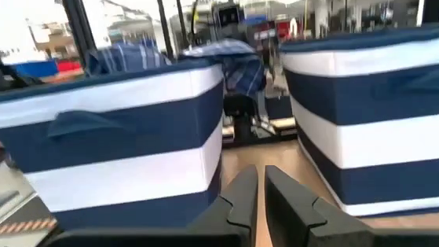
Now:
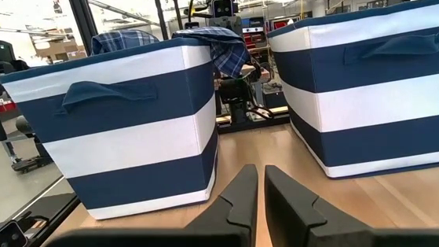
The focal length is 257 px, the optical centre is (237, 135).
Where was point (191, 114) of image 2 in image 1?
[197, 146]
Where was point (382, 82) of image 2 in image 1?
[415, 117]
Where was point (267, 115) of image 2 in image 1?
[272, 130]
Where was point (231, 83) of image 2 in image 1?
[237, 97]
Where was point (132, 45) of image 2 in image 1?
[134, 64]
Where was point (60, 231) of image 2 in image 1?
out of view
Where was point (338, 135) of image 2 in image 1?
[360, 173]
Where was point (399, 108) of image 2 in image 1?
[432, 146]
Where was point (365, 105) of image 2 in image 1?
[394, 142]
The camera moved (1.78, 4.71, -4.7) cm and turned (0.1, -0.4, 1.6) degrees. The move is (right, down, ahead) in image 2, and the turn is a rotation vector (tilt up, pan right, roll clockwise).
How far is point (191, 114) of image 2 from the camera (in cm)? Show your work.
Same point in image 1: (197, 146)
Lens distortion: small
Corrected for the turn = (197, 146) rotated by (-0.1, 0.4, -1.6) degrees = (199, 148)
Shift in y = 148 − 114 = 34 px
Pixels from centre = 148 − 135 = 13 px
Depth = (focal length × move down − pixels from centre × move ahead) ÷ shift = (257 × 4.71 − 13 × (-4.7)) ÷ 34 = (1210.47 − (-61.1)) ÷ 34 = 1271.57 ÷ 34 = 37.4 cm
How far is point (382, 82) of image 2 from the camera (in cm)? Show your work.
Same point in image 1: (415, 117)
Lens distortion: small
Corrected for the turn = (415, 117) rotated by (-0.1, 0.4, -1.6) degrees = (417, 112)
Shift in x = 417 − 382 = 35 px
Pixels from centre = 417 − 237 = 180 px
Depth = (focal length × move right − pixels from centre × move ahead) ÷ shift = (257 × 1.78 − 180 × (-4.7)) ÷ 35 = (457.46 − (-846)) ÷ 35 = 1303.46 ÷ 35 = 37.2 cm
